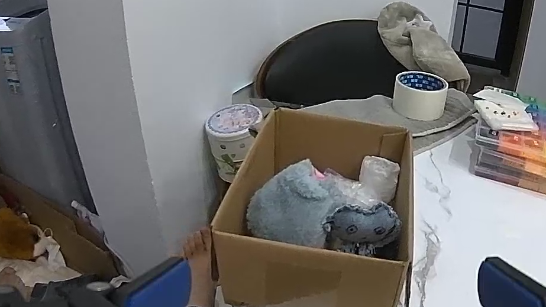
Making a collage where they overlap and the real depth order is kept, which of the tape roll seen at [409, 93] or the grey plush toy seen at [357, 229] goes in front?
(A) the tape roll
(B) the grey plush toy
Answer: B
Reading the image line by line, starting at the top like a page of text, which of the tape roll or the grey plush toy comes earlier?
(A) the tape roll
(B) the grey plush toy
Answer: A
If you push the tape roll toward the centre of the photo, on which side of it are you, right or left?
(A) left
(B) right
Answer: B
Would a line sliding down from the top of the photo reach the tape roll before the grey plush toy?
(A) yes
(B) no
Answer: A
